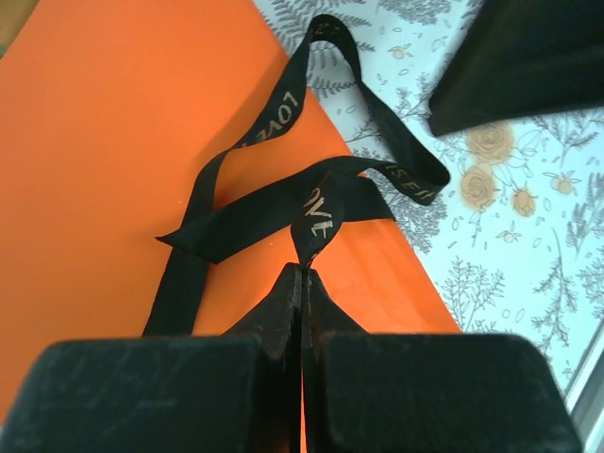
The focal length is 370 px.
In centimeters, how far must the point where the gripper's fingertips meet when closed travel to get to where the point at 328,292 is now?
6.3

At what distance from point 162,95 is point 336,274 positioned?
13.8 cm

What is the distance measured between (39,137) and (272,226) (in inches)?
5.07

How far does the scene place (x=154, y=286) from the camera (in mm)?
195

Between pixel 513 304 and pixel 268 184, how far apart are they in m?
0.201

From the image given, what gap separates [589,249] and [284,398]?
320 mm

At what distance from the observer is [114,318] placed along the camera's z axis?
190 mm

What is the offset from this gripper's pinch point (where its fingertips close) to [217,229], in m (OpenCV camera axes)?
(-0.043, -0.017, 0.041)

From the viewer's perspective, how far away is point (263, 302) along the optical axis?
10.3cm

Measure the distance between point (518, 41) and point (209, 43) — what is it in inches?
6.28

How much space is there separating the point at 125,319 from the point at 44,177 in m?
0.084

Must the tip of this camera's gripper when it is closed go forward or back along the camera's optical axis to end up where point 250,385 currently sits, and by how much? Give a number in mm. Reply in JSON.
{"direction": "back", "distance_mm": 115}

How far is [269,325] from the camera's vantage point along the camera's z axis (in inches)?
3.41

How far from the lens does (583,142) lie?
290 mm

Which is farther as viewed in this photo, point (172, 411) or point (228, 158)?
point (228, 158)

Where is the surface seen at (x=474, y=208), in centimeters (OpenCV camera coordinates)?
(12.9, -1.4, 27.1)

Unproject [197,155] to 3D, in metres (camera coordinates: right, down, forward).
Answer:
(-0.056, -0.040, 0.204)

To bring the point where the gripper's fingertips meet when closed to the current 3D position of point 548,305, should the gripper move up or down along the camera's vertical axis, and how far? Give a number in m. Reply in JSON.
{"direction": "down", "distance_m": 0.039}

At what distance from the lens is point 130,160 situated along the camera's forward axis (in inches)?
7.79

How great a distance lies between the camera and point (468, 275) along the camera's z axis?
265 millimetres

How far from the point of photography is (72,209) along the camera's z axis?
19.0cm

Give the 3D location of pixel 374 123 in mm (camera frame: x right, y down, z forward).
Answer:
(55, -75, 266)

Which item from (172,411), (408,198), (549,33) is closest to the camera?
(172,411)

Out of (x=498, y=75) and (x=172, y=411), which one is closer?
(x=172, y=411)

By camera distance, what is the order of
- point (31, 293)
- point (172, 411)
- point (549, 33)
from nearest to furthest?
point (172, 411) < point (549, 33) < point (31, 293)

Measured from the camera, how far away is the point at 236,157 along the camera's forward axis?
206 millimetres

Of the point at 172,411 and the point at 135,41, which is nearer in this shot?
the point at 172,411
